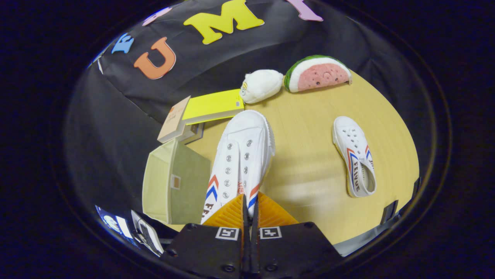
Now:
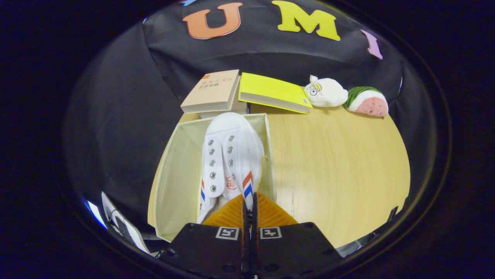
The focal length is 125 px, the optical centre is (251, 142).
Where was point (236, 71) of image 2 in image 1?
[188, 98]
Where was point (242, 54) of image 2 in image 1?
[192, 79]
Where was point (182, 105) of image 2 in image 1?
[158, 138]
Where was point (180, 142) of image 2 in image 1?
[155, 162]
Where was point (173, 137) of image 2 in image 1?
[150, 161]
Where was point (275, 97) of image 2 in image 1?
[206, 113]
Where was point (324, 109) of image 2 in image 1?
[262, 102]
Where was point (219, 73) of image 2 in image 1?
[178, 104]
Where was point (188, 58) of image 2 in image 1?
[159, 96]
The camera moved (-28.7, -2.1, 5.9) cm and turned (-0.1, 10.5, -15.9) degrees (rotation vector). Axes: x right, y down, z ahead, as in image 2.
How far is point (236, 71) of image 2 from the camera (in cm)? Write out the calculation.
Match in image 1: (188, 98)
Lens distortion: too large to triangulate
Depth by eye ~ 43.8 cm
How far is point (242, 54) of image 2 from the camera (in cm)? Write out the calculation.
Match in image 1: (192, 79)
Lens distortion: too large to triangulate
Depth by eye ~ 48.0 cm
